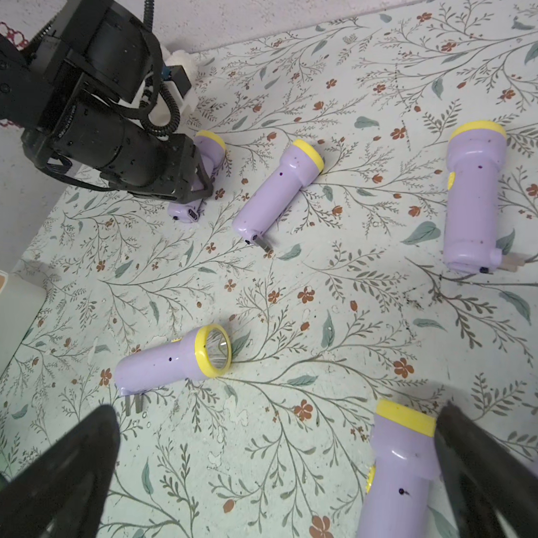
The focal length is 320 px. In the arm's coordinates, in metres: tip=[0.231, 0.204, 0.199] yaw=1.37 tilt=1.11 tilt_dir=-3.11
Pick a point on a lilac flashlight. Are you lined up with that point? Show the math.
Lilac flashlight: pixel (299, 168)
Spot straight below the gripper: (379, 455)
Gap right in the picture: about -0.044 m
Gap up in the picture: about 0.253 m
Picture right, in the arm's axes = (cos(yaw), sin(yaw)) = (cos(1.37), sin(1.37)) = (0.199, 0.980)
Picture up, in the arm's axes = (-sin(yaw), cos(yaw)) = (-0.980, 0.199)
Move = gap right * picture right + gap up * picture up = -0.044 * (0.199, 0.980) + 0.253 * (-0.980, 0.199) = (-0.257, 0.007) m
Target = tip + move = (0.231, 0.204) + (-0.257, 0.007) = (-0.026, 0.211) m
Length of the move = sqrt((-0.257)^2 + 0.007^2) = 0.257 m
Lined up (within 0.02 m)? 0.257 >= 0.02, so no
